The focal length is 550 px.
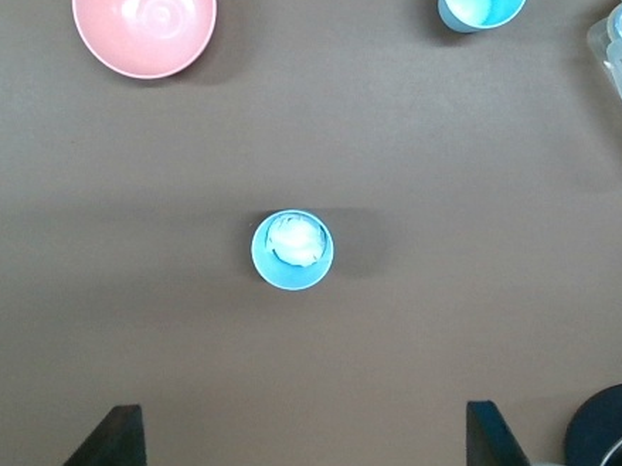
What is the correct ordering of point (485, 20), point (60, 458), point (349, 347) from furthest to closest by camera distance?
1. point (60, 458)
2. point (349, 347)
3. point (485, 20)

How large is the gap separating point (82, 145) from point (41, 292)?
0.171 metres

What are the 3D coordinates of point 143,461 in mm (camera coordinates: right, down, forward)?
(-46, 63, 157)

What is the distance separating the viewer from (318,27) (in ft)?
1.813

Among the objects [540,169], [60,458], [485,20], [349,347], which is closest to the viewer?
[485,20]

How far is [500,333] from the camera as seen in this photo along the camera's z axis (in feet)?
1.976

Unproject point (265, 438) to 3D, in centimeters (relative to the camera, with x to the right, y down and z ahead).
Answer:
(-5.1, 23.5, 64.1)

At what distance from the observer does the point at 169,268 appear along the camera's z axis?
2.001 ft

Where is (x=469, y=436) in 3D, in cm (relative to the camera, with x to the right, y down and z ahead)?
(4.2, 5.4, 14.3)

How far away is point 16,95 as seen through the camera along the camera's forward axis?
583 millimetres

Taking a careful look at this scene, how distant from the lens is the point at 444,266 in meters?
0.592

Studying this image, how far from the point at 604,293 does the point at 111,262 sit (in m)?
0.542

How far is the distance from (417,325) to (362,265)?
91 mm

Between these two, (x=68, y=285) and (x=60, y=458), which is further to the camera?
(x=60, y=458)

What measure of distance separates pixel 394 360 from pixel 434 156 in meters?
0.231

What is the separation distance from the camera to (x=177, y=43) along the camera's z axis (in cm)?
55.3

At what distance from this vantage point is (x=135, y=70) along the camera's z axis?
0.539 meters

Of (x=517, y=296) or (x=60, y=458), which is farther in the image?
(x=60, y=458)

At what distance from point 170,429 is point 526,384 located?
409mm

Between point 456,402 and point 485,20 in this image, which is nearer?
point 485,20

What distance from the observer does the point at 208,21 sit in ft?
1.743

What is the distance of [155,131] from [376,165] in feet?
0.772

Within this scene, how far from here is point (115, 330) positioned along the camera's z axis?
62.7cm
